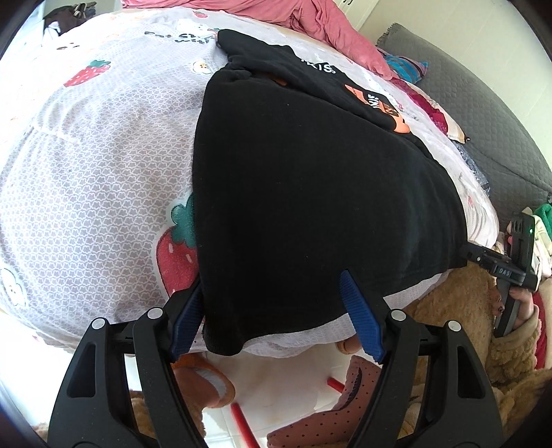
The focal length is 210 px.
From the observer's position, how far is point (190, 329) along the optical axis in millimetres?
73

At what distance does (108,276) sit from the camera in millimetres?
78

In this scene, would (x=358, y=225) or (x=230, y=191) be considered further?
(x=358, y=225)

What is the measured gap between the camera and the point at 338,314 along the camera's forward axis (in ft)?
0.424

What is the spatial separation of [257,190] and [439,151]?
617 millimetres

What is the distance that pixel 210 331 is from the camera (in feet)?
0.281

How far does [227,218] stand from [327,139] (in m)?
0.104

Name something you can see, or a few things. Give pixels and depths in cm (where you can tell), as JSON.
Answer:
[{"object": "black garment", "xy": [310, 192], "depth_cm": 12.8}, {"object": "grey quilt", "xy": [483, 114]}, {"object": "red stick", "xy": [243, 424]}, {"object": "strawberry-print bed cover", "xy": [96, 165], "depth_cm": 8.0}]

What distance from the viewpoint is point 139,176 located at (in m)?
0.092

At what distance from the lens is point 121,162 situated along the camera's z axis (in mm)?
89

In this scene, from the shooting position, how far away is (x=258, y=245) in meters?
0.105

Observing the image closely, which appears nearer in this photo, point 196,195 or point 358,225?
point 196,195

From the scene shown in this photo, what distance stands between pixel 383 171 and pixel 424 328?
153mm

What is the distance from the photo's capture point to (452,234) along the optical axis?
22.5cm

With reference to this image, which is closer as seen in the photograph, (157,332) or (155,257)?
(157,332)

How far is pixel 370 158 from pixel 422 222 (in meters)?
0.095

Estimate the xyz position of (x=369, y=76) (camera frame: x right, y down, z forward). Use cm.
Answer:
(35.1, -53.5, 60.4)

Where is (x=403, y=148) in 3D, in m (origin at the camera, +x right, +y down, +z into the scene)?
(0.163, -0.091, 0.225)
